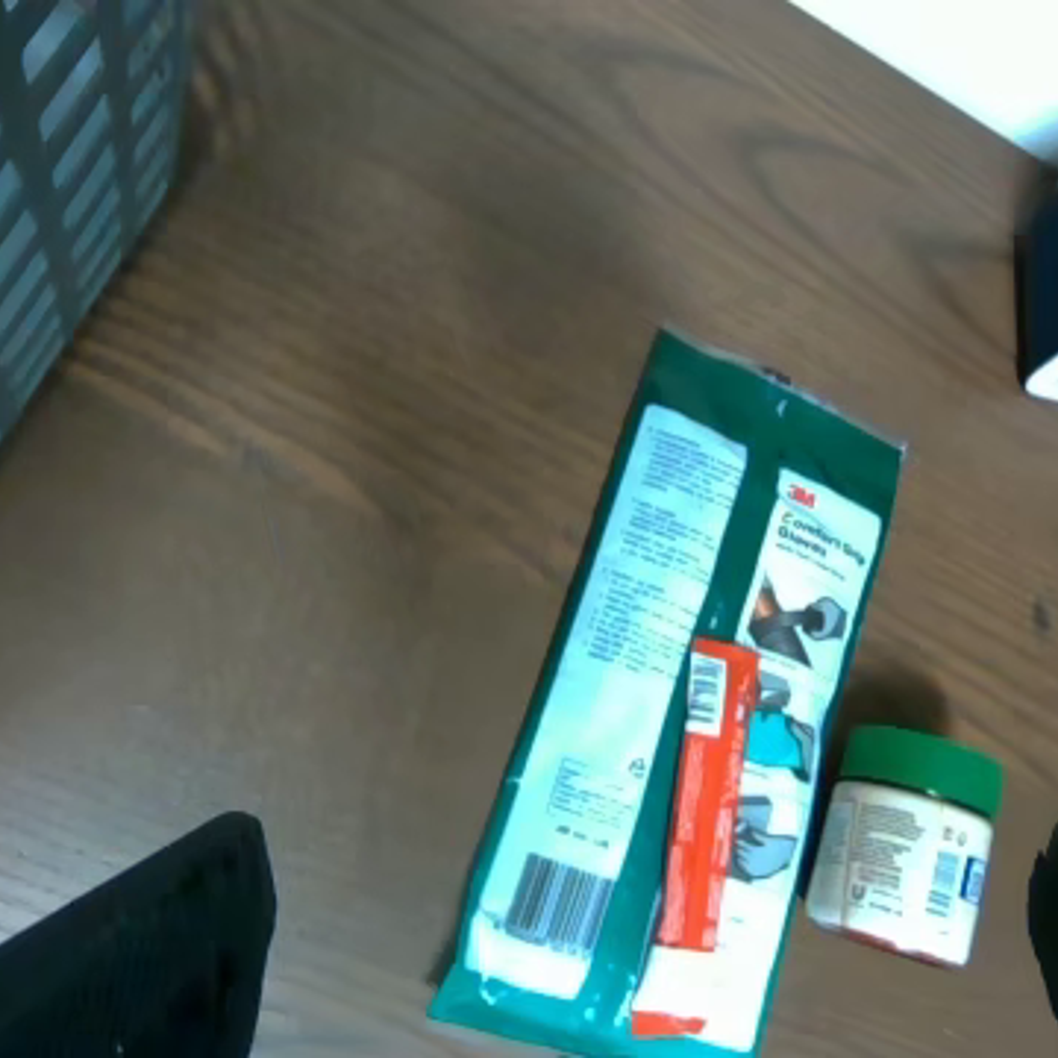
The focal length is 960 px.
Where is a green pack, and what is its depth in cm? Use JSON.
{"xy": [745, 498], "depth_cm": 43.2}
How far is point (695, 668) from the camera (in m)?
0.403
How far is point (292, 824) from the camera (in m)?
0.352
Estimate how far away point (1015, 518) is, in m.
0.502
